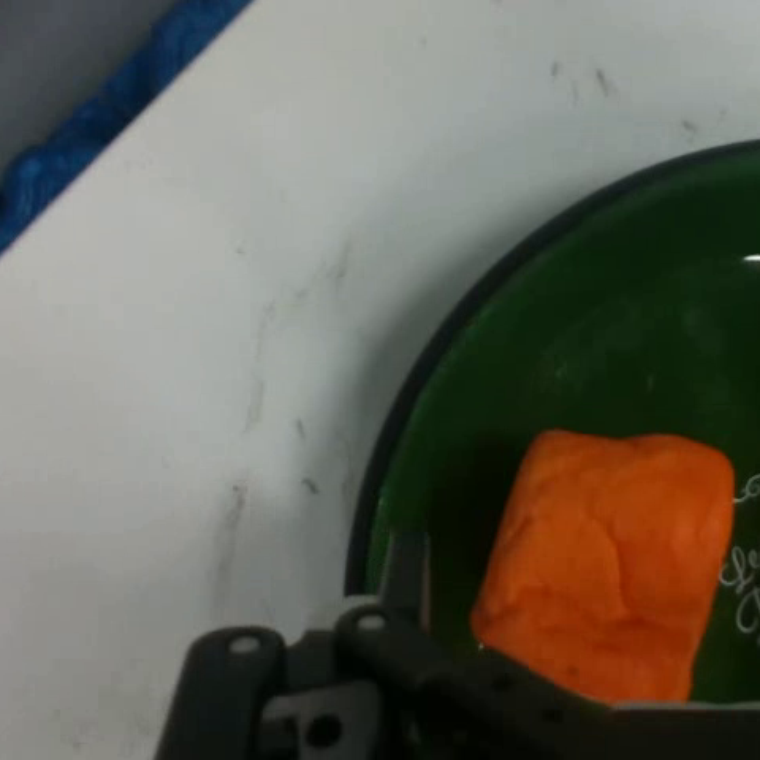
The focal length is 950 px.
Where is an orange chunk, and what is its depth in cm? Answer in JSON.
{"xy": [613, 556], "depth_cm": 20.5}
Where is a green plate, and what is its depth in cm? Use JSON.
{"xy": [447, 412], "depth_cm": 23.0}
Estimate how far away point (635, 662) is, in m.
0.200
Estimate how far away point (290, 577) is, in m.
0.235
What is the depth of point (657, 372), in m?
0.243
